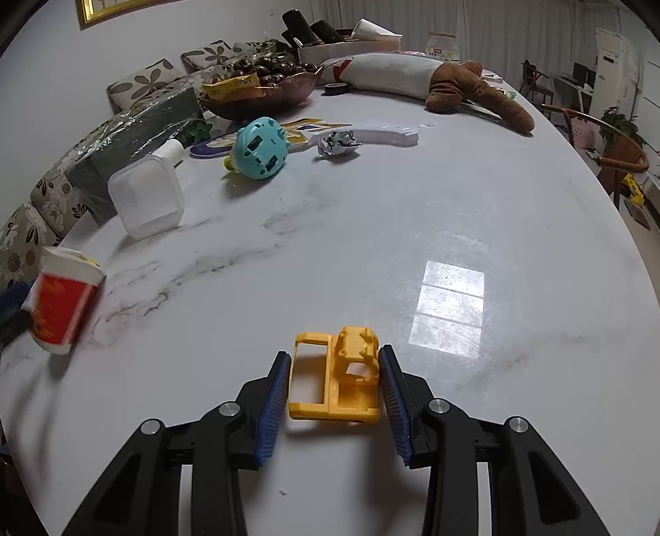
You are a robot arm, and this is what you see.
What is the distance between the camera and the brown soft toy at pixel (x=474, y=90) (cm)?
31.6 cm.
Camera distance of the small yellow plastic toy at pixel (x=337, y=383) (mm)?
100 mm.
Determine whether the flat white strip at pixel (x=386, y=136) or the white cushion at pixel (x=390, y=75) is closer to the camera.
The flat white strip.
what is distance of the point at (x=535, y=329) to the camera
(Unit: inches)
4.7 in.
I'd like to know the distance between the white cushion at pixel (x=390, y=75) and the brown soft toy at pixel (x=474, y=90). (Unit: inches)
5.9 in.
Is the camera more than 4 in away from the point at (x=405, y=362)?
Yes.
